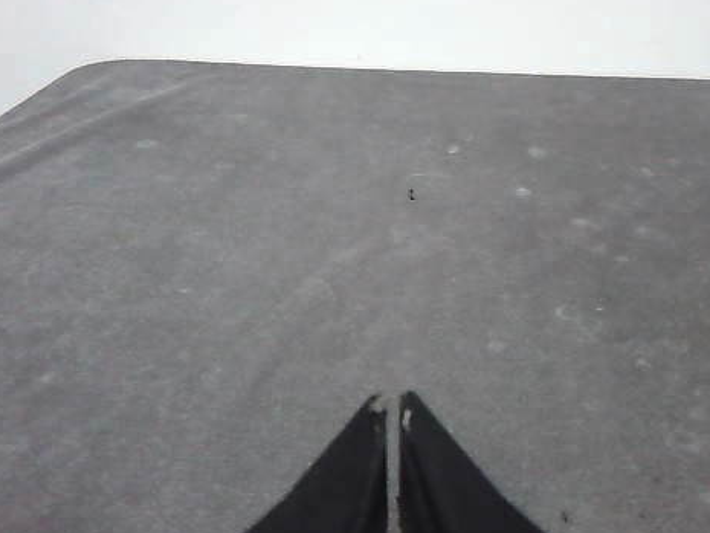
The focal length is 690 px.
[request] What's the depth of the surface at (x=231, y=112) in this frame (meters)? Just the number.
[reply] 0.617
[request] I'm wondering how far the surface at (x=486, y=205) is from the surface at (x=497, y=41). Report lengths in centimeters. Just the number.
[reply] 29.5
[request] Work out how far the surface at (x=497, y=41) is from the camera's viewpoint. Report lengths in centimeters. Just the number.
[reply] 68.6
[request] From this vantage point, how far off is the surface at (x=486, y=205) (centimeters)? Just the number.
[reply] 46.3
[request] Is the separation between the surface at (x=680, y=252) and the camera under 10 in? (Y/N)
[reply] N
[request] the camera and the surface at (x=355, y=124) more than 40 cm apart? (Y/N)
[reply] Y
